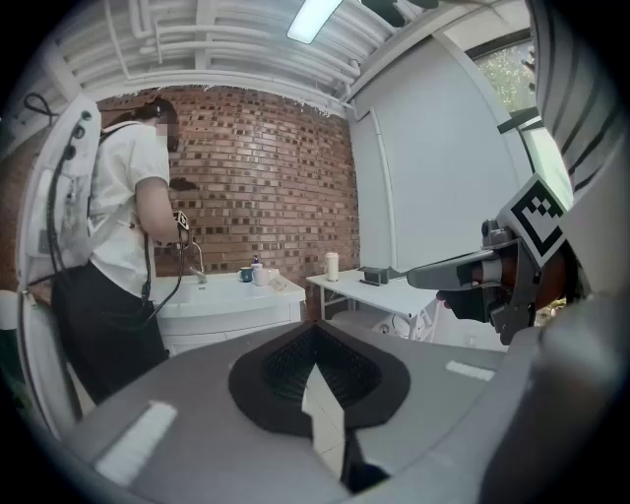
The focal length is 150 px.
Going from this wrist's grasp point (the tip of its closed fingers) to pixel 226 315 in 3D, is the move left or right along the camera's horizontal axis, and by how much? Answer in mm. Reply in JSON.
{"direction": "left", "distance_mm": 364}

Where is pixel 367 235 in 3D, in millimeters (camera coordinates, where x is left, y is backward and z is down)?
(-520, -1435, -149)

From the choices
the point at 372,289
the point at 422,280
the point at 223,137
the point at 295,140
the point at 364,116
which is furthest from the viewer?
the point at 364,116

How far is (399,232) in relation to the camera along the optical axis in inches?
44.89

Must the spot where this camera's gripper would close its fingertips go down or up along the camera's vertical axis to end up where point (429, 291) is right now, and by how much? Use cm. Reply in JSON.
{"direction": "down", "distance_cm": 15.6}

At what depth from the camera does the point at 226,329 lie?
0.514 m

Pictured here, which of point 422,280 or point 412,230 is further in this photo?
point 412,230

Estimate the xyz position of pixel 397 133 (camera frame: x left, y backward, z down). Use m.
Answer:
(-0.727, -1.023, -1.050)

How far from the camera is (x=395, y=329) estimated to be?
0.637 meters

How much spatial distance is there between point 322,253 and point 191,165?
124.3 cm

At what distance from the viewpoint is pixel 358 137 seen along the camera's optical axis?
55.47 inches

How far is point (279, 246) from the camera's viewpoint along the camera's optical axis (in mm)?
1120

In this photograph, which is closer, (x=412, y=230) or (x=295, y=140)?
(x=412, y=230)

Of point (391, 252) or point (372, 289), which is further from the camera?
point (391, 252)

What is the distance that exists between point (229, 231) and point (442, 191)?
1.511 metres

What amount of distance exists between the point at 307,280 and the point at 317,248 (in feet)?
0.998

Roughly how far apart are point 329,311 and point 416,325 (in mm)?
824

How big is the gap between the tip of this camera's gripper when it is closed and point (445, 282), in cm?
12.8

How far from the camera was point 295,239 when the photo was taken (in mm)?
1189

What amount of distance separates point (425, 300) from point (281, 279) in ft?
2.576

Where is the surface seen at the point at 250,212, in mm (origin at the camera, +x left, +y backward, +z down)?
(473, -1009, -280)

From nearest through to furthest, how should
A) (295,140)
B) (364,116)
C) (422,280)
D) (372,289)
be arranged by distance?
(422,280) → (372,289) → (295,140) → (364,116)

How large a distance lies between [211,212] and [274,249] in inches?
20.63

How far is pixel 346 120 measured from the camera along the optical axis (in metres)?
1.470

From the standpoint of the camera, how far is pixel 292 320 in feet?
2.160

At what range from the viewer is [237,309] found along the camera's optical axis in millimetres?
511

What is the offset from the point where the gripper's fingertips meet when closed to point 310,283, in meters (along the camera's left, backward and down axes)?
(0.053, -1.150, 0.236)
